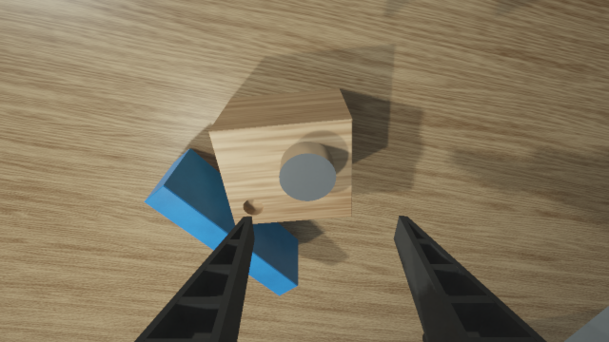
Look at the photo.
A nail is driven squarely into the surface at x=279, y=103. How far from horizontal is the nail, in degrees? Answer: 0
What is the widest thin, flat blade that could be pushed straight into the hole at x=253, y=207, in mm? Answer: 17
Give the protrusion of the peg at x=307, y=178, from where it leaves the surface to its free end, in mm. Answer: 18
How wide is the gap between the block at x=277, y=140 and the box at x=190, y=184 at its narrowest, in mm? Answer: 20
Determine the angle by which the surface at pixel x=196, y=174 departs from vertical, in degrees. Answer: 0
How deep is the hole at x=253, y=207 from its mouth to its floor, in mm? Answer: 7
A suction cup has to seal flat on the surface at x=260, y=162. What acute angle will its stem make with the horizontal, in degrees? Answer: 90
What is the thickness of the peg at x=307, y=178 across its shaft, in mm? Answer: 40
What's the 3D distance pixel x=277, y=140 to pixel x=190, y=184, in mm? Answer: 108
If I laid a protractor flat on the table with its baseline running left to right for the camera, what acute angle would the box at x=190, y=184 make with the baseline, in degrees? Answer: 50
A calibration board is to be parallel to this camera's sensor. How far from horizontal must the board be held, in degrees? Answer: 32
